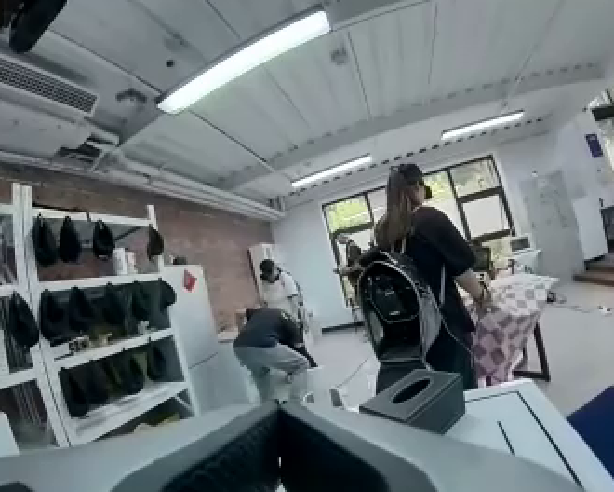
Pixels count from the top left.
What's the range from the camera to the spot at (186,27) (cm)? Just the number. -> 159.0
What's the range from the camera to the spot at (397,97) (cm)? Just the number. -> 326.0
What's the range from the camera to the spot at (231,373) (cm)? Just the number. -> 263.4
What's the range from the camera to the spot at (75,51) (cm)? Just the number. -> 135.6
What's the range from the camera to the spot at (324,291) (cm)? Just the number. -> 592.3
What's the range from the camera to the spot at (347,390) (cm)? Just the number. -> 275.5
